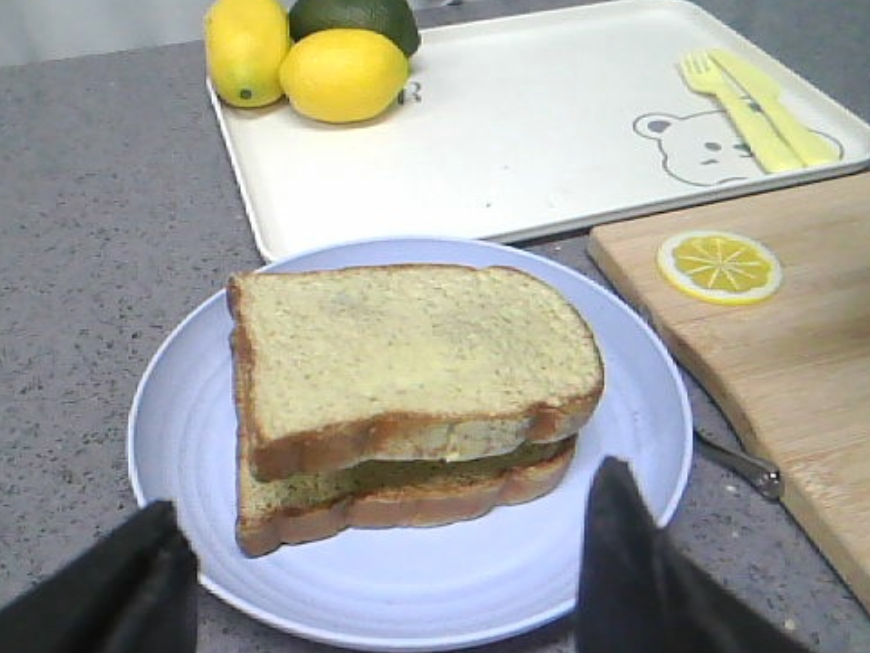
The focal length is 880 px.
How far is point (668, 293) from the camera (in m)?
0.427
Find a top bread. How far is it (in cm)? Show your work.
Location: (416, 360)
Opposite edges: (235, 378), (593, 342)
Apparent span = sqrt((593 - 235)^2 + (378 - 342)^2) = 360 px
True span ≈ 14.3 cm
Distance = focal length * true span / apparent span = 880 * 14.3 / 360 = 35.0 cm
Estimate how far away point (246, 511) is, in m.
0.330
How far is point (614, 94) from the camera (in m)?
0.609
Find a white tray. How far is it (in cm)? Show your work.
Location: (538, 122)
Opposite edges: (237, 177), (796, 76)
Apparent span = sqrt((796 - 237)^2 + (177 - 76)^2) = 568 px
True span ≈ 37.8 cm
Distance = focal length * true span / apparent span = 880 * 37.8 / 568 = 58.6 cm
